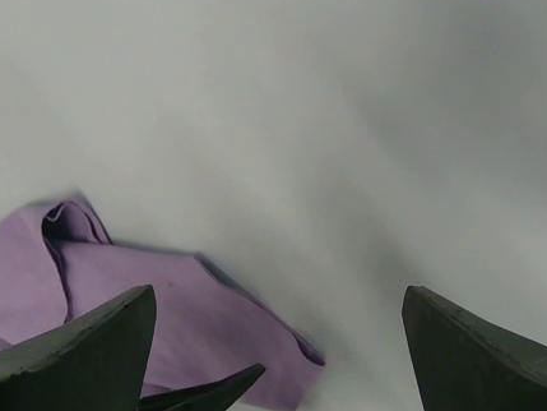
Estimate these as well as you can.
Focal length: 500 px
1. Say the depth of the point at 14,70.
About 42.1cm
2. Say the depth of the point at 310,183.
About 29.2cm
3. Say the depth of the point at 168,206.
About 36.3cm
4. Say the depth of the point at 65,351.
About 8.9cm
5. Say the depth of the point at 504,318.
About 25.3cm
6. Say the depth of the point at 88,158.
About 39.9cm
